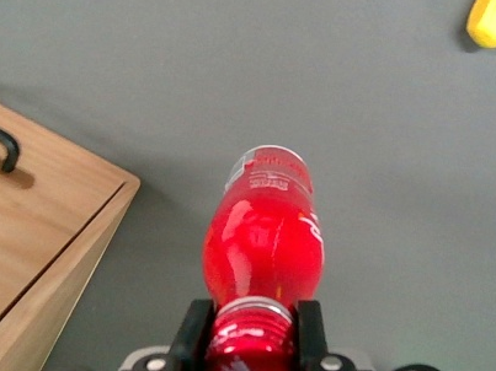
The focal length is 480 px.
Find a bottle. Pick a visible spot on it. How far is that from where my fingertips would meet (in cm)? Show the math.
Where the fingertips would meet: at (249, 327), depth: about 15.5 cm
Bottle: at (264, 256), depth: about 17.0 cm
Forward = object depth - fingertip depth = 17.0 - 15.5 = 1.5 cm
Right of the fingertips: about 0.4 cm
Down from the fingertips: about -2.1 cm
Distance = sqrt(forward^2 + right^2 + down^2) = sqrt(1.5^2 + 0.4^2 + (-2.1)^2) = 2.6 cm
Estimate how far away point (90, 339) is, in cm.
63.4
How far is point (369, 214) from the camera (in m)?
0.590
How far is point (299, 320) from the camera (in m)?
0.133
